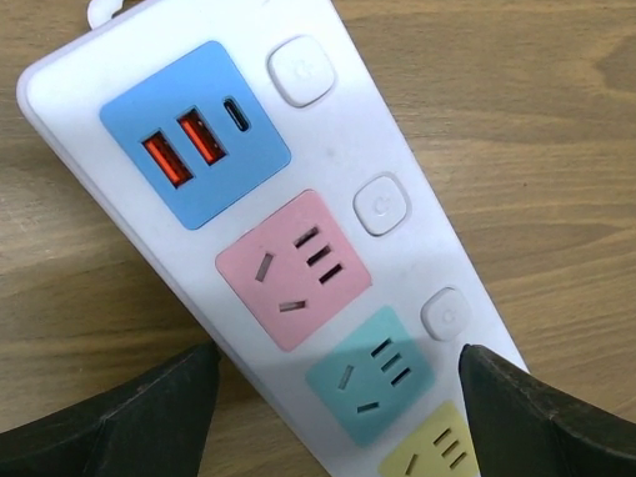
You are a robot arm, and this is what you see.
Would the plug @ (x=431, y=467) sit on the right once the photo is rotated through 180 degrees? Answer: no
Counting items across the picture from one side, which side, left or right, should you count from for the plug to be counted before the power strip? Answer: right
